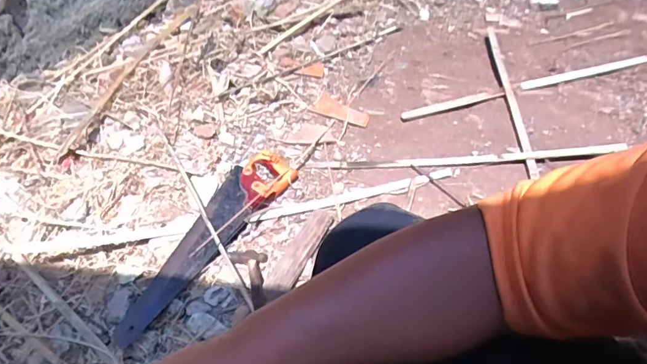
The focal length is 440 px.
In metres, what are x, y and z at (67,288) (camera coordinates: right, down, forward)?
(-0.502, 0.208, 0.875)

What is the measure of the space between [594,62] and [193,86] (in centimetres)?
112.9

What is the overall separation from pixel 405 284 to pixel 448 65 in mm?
1090

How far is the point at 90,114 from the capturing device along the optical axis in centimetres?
113.8

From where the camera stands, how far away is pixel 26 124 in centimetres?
112.8

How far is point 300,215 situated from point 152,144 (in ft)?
1.366

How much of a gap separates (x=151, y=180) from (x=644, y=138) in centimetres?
117.2

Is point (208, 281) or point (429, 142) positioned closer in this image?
point (208, 281)

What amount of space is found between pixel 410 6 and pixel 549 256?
1.421 meters

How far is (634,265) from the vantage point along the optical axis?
25.0cm

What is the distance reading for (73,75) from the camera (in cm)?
132.7

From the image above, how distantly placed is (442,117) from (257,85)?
0.497 meters

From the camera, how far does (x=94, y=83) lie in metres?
1.265

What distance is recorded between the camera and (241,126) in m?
1.142

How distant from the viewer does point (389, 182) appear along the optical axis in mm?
996

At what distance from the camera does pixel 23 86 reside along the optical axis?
4.106ft

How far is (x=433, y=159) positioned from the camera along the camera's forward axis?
3.362 ft

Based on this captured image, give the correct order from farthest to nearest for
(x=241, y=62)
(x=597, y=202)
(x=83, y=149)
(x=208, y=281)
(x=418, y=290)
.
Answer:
(x=241, y=62) → (x=83, y=149) → (x=208, y=281) → (x=418, y=290) → (x=597, y=202)

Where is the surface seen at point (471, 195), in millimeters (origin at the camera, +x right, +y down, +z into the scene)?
(323, 30, 959)

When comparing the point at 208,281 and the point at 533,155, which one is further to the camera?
the point at 533,155

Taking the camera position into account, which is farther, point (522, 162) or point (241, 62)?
point (241, 62)

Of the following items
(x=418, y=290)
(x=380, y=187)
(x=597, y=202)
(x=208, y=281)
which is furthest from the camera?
(x=380, y=187)

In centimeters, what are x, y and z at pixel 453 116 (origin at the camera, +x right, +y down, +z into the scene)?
(33.5, -17.0, 113.2)
